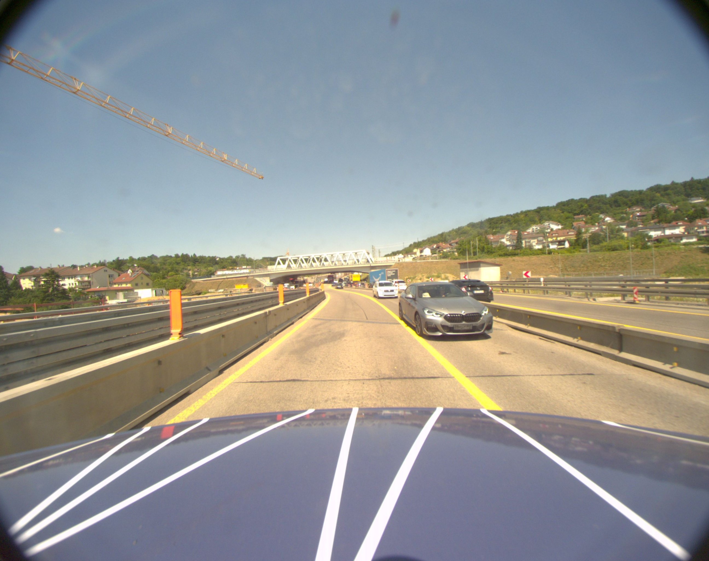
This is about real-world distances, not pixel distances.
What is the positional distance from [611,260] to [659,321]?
9043 cm

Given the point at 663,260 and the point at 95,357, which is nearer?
the point at 95,357

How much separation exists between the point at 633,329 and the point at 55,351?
1248 centimetres

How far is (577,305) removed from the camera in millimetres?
12608

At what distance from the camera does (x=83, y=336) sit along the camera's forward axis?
343 cm

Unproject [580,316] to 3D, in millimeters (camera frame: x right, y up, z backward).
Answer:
(8611, -1286, -9550)

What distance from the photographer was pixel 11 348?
2.87m

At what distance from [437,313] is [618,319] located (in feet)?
23.6

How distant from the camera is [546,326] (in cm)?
586

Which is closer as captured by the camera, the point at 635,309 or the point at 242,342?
the point at 242,342

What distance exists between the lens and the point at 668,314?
9.22 metres

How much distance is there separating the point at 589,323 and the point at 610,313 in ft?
10.3

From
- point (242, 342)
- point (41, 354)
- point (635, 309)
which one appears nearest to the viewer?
point (41, 354)

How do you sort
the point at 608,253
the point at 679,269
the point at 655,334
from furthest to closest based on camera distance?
the point at 608,253 → the point at 679,269 → the point at 655,334

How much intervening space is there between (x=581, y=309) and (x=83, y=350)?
53.5 feet

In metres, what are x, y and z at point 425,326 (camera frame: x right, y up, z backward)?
(1.95, -1.20, -6.96)

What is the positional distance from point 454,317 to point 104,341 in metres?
7.22

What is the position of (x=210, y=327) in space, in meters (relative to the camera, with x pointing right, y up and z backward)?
(-3.71, -1.13, -6.35)

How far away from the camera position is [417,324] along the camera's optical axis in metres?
7.08

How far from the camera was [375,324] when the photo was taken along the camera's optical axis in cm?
962

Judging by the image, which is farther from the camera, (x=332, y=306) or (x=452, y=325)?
(x=332, y=306)

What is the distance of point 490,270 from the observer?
4773 centimetres

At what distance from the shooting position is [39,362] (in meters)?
2.95
